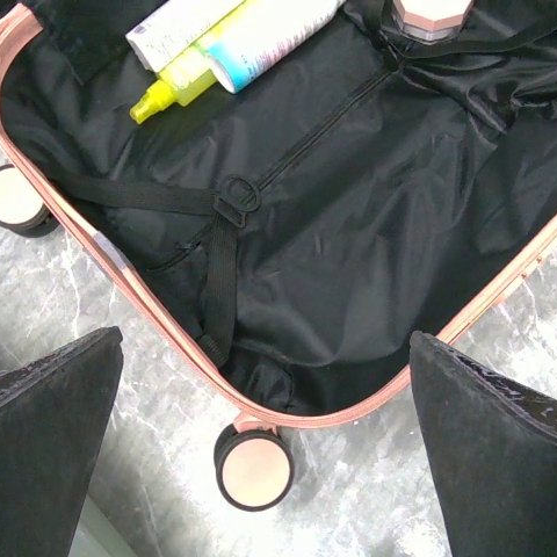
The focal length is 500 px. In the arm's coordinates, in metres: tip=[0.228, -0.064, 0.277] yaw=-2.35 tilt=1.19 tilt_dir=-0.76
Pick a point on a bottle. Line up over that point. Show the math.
Bottle: pixel (268, 31)
Spot straight below the gripper: (287, 393)
Gap right in the image ~ -0.019 m
Gap up in the image ~ 0.315 m
Image right, in the arm's axes = (cos(yaw), sin(yaw)) = (cos(-2.35), sin(-2.35)) = (-0.703, -0.711)
Image up, in the arm's axes = (-sin(yaw), cos(yaw)) = (0.711, -0.703)
Move = gap right * image right + gap up * image up = -0.019 * (-0.703, -0.711) + 0.315 * (0.711, -0.703) = (0.237, -0.208) m
Target = tip + move = (0.228, -0.064) + (0.237, -0.208) = (0.465, -0.272) m
Length of the move = sqrt(0.237**2 + (-0.208)**2) = 0.315 m
Lined up to begin with (within 0.02 m)? 0.315 >= 0.02, so no
